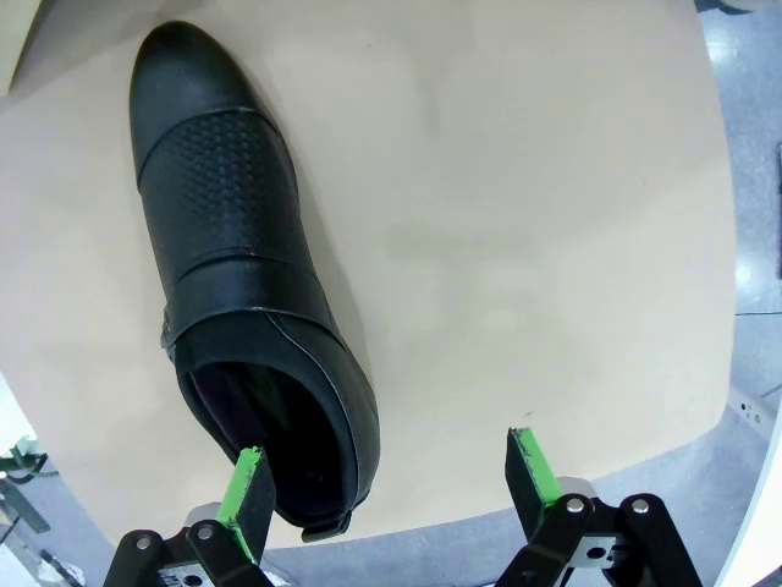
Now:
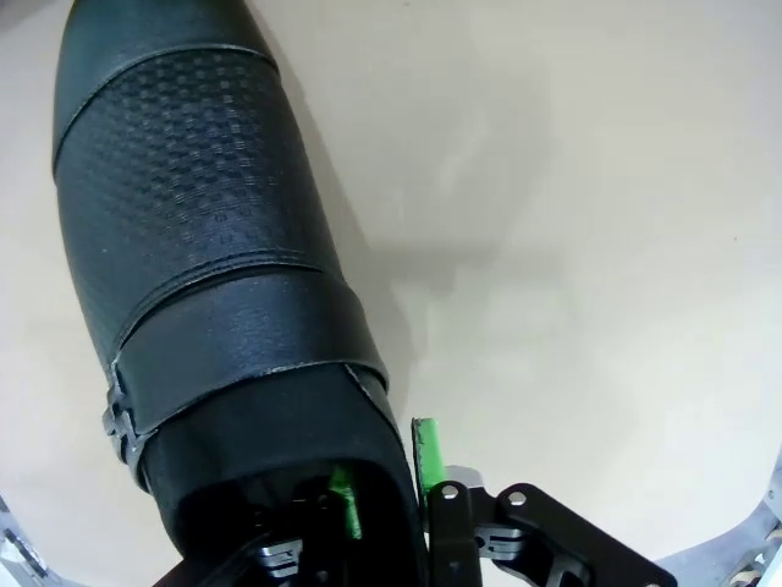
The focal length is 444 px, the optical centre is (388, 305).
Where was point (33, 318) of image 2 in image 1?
[97, 308]
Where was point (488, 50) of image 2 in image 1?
[423, 70]
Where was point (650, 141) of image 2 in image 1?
[555, 116]
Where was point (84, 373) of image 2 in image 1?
[145, 346]
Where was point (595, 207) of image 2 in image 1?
[516, 171]
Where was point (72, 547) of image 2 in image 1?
[131, 513]
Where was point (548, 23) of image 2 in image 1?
[466, 43]
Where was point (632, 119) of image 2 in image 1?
[538, 103]
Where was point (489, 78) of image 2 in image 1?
[426, 90]
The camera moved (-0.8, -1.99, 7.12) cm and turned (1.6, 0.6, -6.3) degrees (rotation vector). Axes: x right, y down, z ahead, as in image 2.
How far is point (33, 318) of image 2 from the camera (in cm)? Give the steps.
Match in image 1: (97, 308)
Lens distortion: too large to triangulate
Depth ≈ 18.9 cm
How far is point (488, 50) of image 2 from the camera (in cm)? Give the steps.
Match in image 1: (423, 70)
Lens distortion: too large to triangulate
Depth ≈ 14.7 cm
